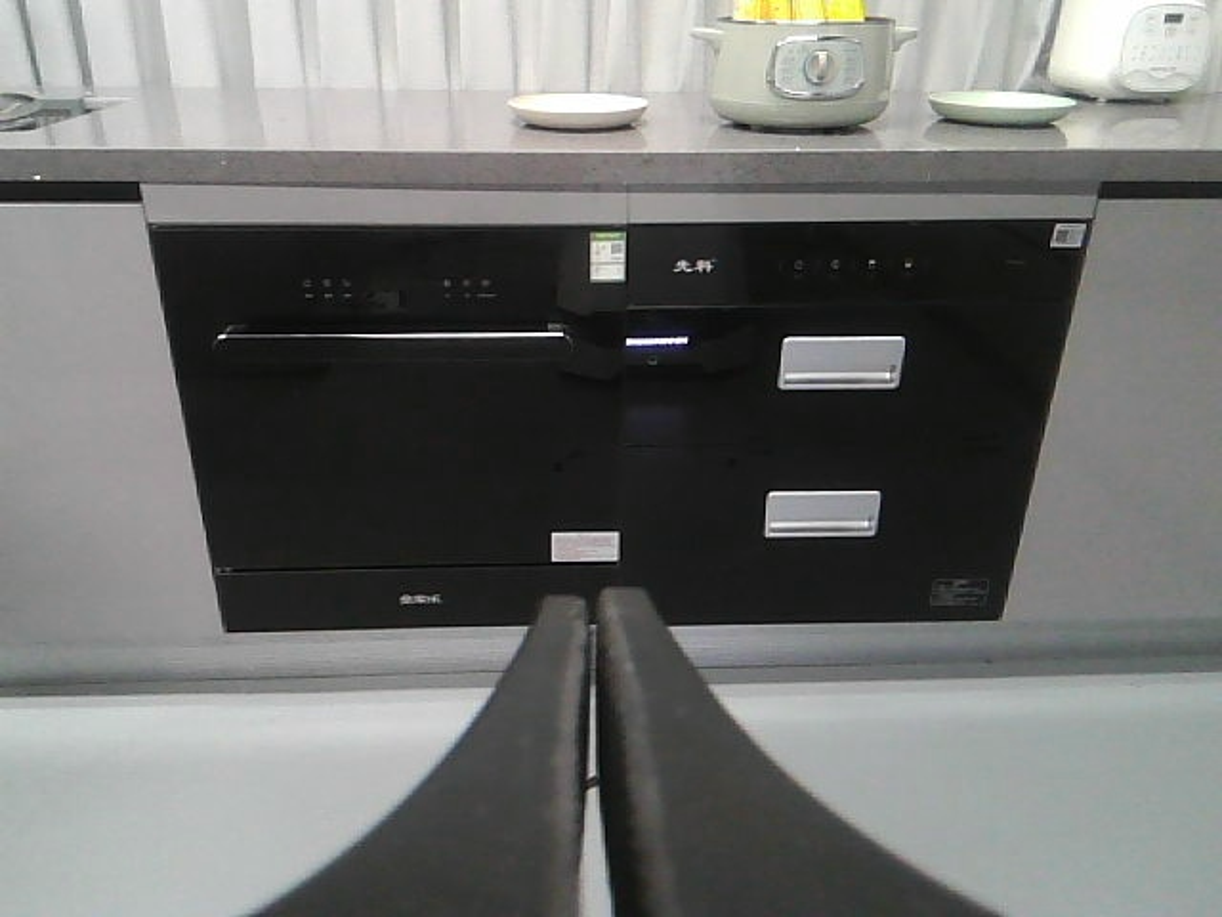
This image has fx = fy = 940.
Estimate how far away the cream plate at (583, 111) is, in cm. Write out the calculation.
True span: about 17.0 cm
Endpoints: (514, 111), (642, 111)
Span in pixels = 642 - 514 = 128 px
Depth = focal length * true span / span in pixels = 940 * 17.0 / 128 = 124.8 cm
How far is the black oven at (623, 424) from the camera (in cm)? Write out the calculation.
True span: about 115.4 cm
Endpoints: (187, 428), (1042, 422)
Span in pixels = sqrt((1042 - 187)^2 + (428 - 422)^2) = 855 px
Depth = focal length * true span / span in pixels = 940 * 115.4 / 855 = 126.9 cm
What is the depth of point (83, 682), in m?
1.444
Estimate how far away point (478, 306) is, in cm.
120.8
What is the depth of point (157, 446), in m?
1.268
